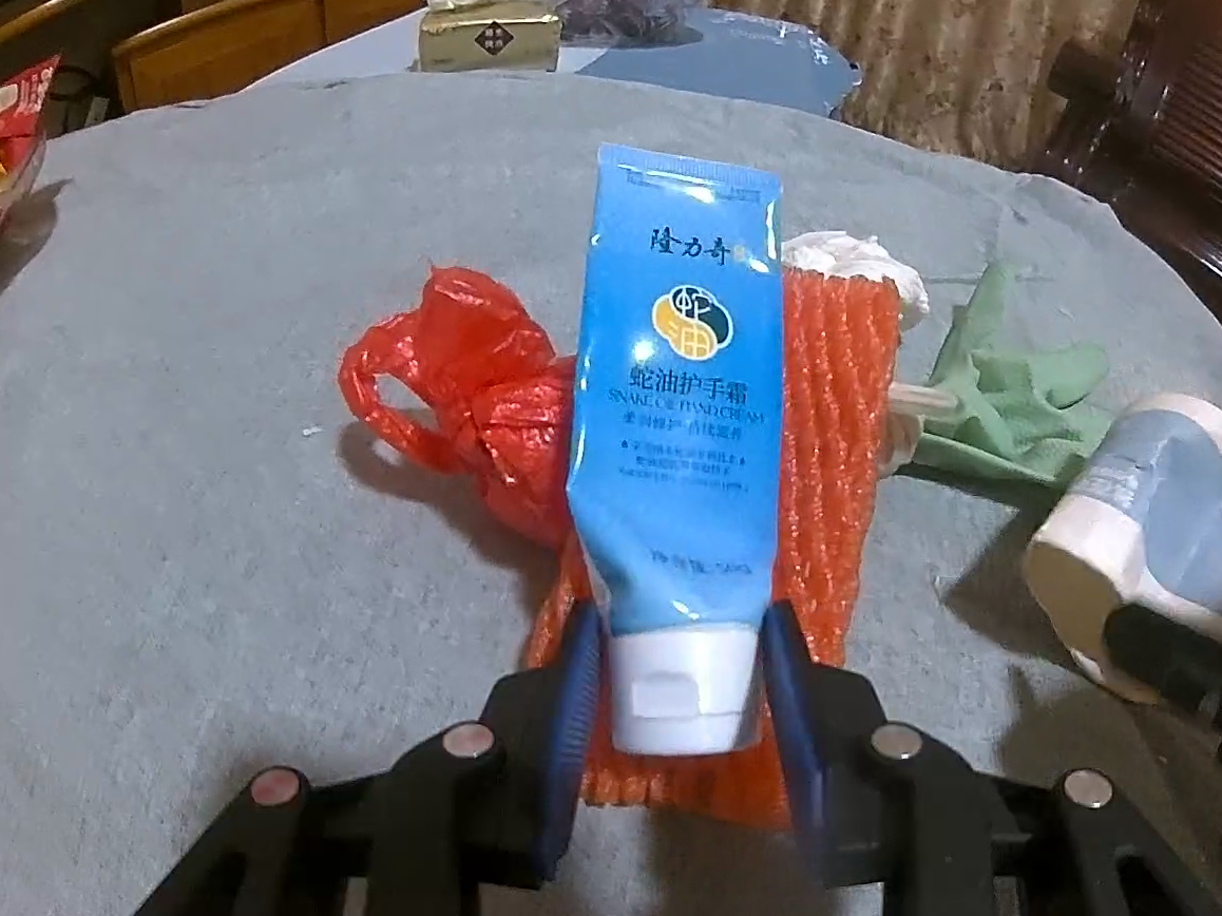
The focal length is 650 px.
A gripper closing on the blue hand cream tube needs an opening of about 41 mm.
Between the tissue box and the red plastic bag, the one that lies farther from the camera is the tissue box.
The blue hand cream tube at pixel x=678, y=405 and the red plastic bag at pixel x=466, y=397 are 48 mm apart.
